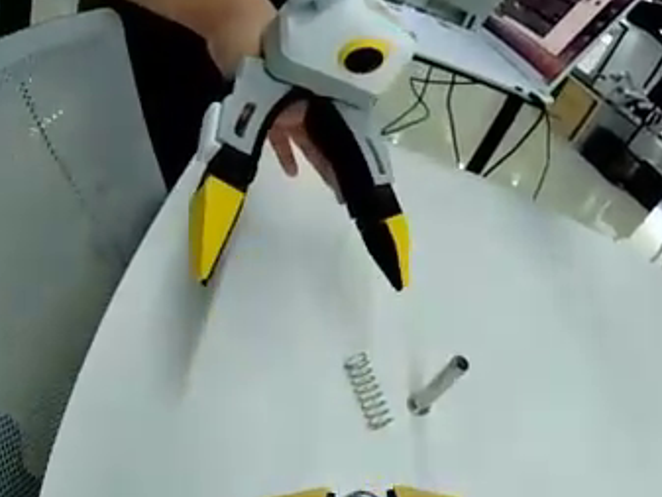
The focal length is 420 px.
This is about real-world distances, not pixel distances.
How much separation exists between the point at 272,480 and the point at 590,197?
3988mm

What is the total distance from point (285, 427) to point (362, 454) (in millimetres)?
50

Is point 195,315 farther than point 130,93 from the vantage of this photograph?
No

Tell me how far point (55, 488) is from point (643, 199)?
5470mm

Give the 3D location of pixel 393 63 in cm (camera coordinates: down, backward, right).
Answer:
(-10.8, -22.4, 3.5)

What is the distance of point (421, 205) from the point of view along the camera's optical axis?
0.471m

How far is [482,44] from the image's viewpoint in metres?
0.676

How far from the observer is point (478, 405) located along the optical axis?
0.281 m

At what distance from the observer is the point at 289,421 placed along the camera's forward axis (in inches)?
9.11

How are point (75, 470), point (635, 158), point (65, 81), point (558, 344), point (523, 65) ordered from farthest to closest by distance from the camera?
point (635, 158) > point (523, 65) > point (558, 344) > point (65, 81) > point (75, 470)

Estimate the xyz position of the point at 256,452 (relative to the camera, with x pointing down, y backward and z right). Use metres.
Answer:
(0.113, -0.210, -0.043)

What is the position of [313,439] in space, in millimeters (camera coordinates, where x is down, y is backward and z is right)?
(112, -227, -11)

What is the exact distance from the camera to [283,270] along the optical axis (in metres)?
0.326

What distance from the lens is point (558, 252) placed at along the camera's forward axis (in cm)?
51.5

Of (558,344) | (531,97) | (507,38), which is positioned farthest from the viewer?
(507,38)

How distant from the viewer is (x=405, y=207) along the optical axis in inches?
17.94

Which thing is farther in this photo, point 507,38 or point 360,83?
point 507,38

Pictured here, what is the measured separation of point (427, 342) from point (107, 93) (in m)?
0.317

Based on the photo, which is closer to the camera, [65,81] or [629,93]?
[65,81]

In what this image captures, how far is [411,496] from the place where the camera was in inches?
3.68

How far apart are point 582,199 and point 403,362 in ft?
11.861

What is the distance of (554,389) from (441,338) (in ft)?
0.404

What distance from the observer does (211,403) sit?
22.4cm
